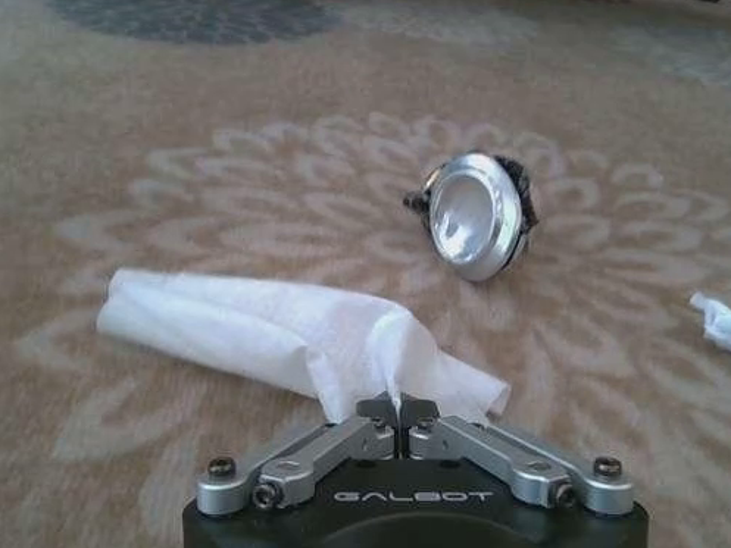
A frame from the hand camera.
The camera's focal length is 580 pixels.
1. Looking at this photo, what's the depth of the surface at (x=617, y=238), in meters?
Approximately 0.363 m.
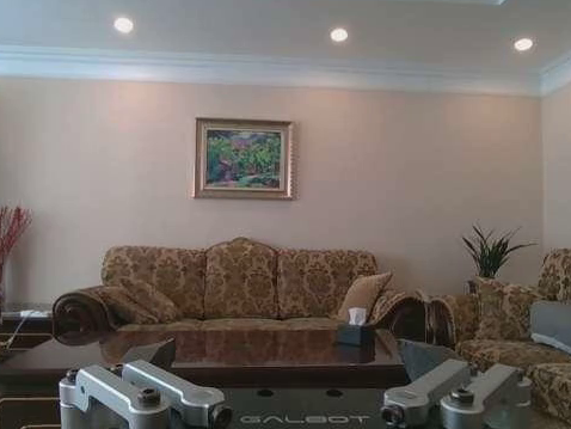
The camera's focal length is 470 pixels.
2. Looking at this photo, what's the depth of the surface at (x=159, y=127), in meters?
Approximately 3.742 m.
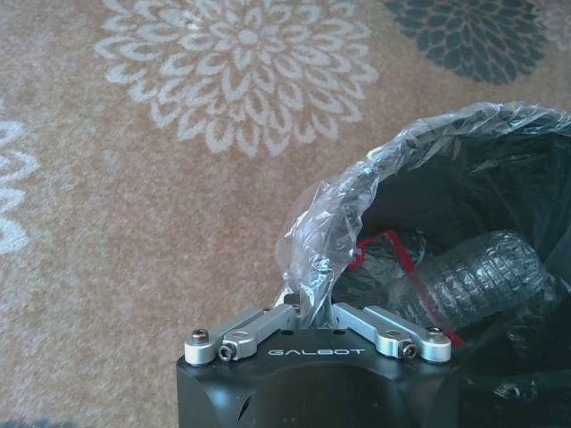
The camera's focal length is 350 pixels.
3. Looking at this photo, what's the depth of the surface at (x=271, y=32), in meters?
Approximately 0.591 m.
